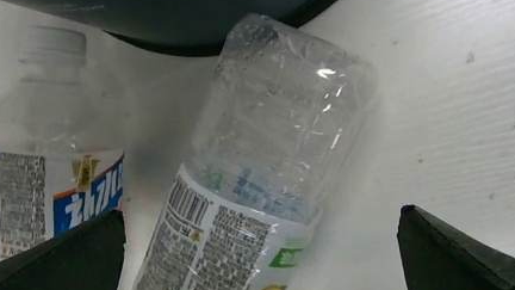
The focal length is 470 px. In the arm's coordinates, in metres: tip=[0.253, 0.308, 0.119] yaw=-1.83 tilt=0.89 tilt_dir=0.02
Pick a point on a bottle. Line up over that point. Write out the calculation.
Bottle: pixel (290, 97)
Where the gripper would land: (290, 205)
Offset right in the image ≈ 0.002 m
Offset up in the image ≈ 0.041 m
Image right, in the arm's axes = (cos(yaw), sin(yaw)) = (cos(-1.83), sin(-1.83)) = (-0.256, -0.967)
Image up, in the arm's axes = (-sin(yaw), cos(yaw)) = (0.967, -0.256)
Move = offset right × image right + offset up × image up = 0.002 × (-0.256, -0.967) + 0.041 × (0.967, -0.256) = (0.039, -0.012) m
Target = tip + move = (0.253, 0.308) + (0.039, -0.012) = (0.292, 0.296) m
Distance to move = √(0.039² + (-0.012)²) = 0.041 m
Lined up already (within 0.02 m)? 0.041 ≥ 0.02, so no
